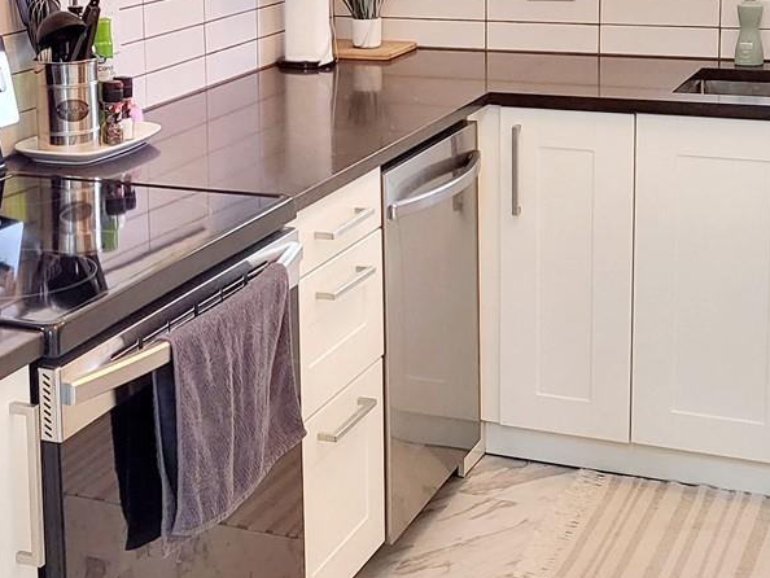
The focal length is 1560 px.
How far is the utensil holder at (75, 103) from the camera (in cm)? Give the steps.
Opposite edges: (70, 61), (74, 147)
Real size: about 16.9 cm
Size in pixels = sqrt((74 - 70)^2 + (147 - 61)^2) = 86 px
Depth = focal length * real size / size in pixels = 1560 * 16.9 / 86 = 306.6 cm
